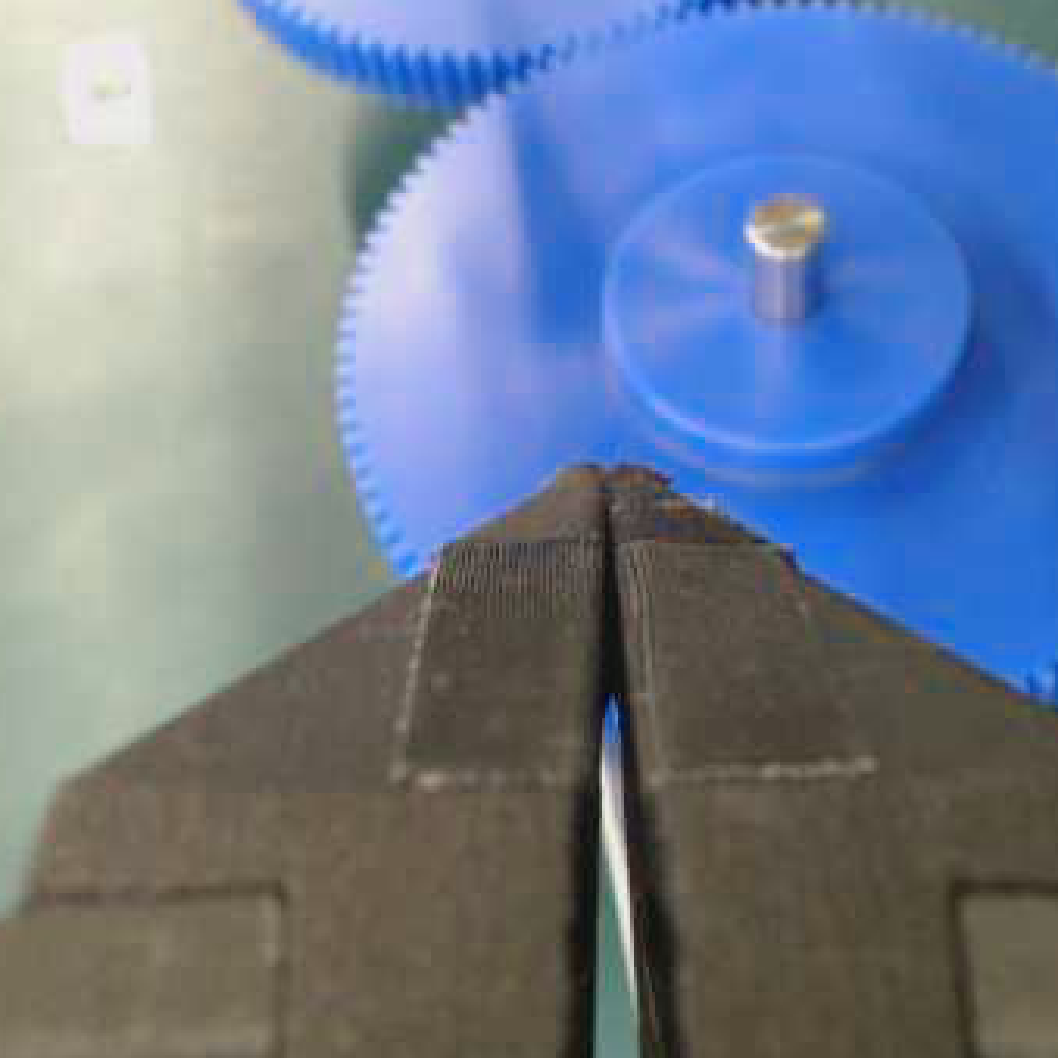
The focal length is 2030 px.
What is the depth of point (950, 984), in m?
0.08
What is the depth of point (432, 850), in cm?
8.9
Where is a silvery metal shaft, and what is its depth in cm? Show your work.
Pixel: (788, 226)
Edge pixels: (786, 195), (786, 323)
Span in pixels = 323 − 195 = 128 px
Actual span ≈ 2.0 cm
Depth = focal length × actual span / span in pixels = 2030 × 2.0 / 128 = 31.7 cm
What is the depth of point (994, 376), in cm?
32.0
